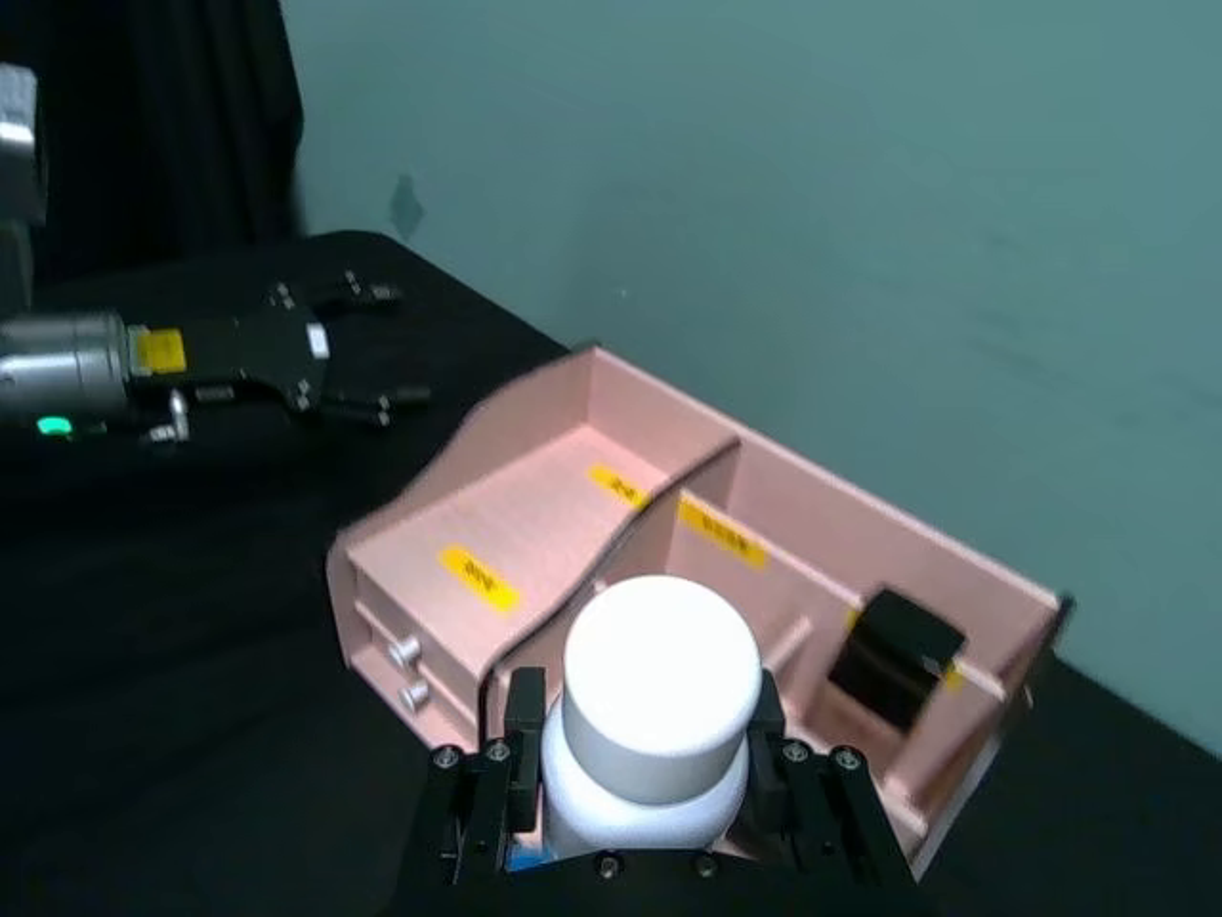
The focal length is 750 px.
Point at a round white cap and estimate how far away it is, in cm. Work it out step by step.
Location: (659, 654)
Edges: (662, 575), (662, 803)
Size in the image = 803 - 575 = 228 px
Actual size ≈ 3.9 cm
Distance = focal length * actual size / size in the image = 750 * 3.9 / 228 = 12.8 cm
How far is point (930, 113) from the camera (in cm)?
42.0
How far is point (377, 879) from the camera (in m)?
0.326
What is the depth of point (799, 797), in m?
0.130
